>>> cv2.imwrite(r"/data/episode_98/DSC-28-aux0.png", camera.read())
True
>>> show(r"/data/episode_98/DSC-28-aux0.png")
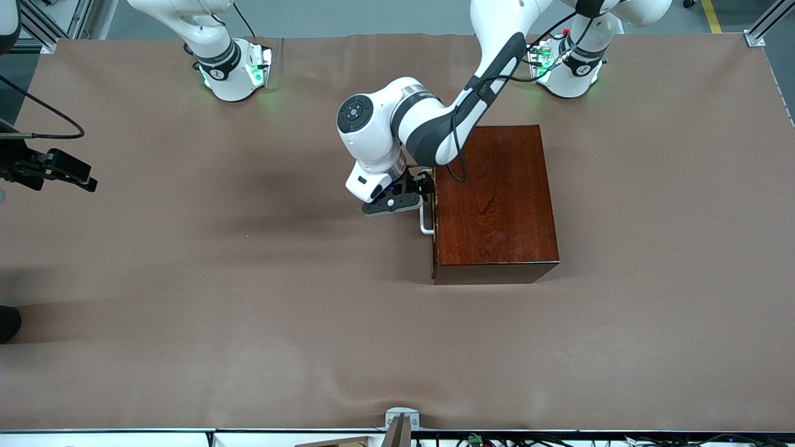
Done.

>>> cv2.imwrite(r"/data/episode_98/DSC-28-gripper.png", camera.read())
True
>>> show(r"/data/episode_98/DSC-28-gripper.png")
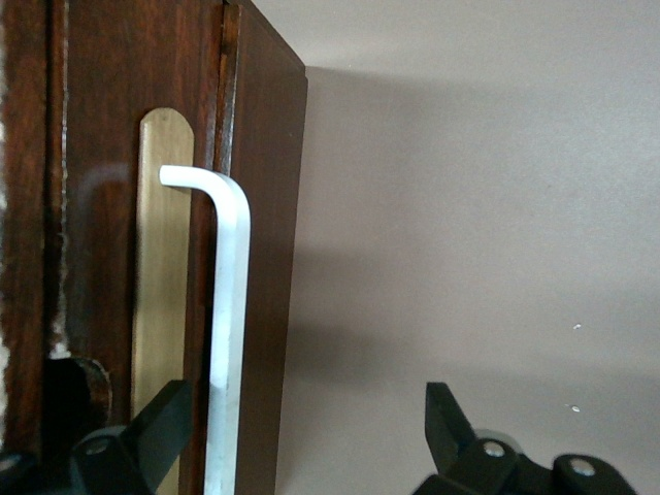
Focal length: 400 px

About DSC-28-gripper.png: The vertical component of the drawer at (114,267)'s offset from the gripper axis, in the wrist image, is 0.059 metres up.
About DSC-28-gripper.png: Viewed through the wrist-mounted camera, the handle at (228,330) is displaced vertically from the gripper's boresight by 0.035 metres up.
